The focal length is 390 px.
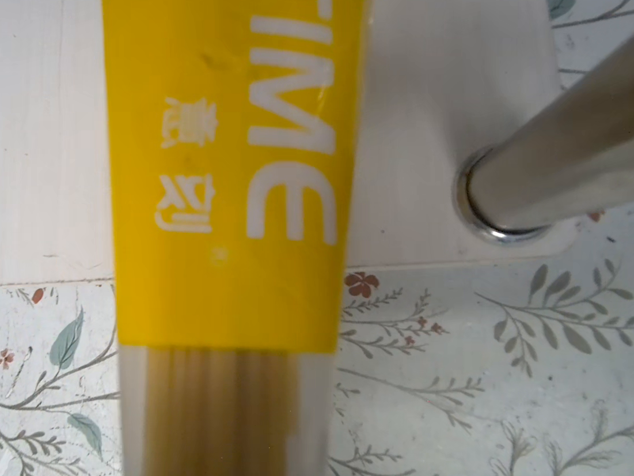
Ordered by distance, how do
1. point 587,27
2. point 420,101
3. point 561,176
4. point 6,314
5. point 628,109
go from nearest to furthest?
point 628,109, point 561,176, point 420,101, point 6,314, point 587,27

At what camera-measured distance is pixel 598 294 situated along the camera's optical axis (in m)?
0.21

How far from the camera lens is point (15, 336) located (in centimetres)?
18.3

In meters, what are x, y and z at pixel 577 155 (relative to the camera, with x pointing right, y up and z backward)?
(0.053, 0.016, -0.099)

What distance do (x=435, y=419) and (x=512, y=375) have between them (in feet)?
0.13

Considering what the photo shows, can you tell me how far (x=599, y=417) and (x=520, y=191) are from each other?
13.3 cm

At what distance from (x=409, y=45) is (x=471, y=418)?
15.2 cm

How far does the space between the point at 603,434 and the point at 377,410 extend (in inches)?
3.62

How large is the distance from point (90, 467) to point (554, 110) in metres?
0.23

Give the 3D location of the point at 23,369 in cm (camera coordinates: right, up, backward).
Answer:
(-16.1, -6.8, -18.1)

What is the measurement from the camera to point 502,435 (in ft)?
0.65

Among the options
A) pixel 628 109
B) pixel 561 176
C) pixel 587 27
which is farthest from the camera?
pixel 587 27

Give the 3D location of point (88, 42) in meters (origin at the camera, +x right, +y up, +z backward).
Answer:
(-0.093, 0.076, -0.143)

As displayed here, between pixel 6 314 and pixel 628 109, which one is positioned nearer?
pixel 628 109

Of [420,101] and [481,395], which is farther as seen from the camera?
[481,395]

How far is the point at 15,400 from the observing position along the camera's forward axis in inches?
7.01

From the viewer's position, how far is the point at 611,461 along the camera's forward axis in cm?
19.9

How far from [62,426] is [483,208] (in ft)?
0.70

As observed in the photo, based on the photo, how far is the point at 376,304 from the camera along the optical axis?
0.20 meters

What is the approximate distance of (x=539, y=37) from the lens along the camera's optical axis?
153 millimetres

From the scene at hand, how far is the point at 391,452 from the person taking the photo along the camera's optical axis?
192 millimetres

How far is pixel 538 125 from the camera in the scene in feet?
0.36

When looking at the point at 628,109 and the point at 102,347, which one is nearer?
the point at 628,109
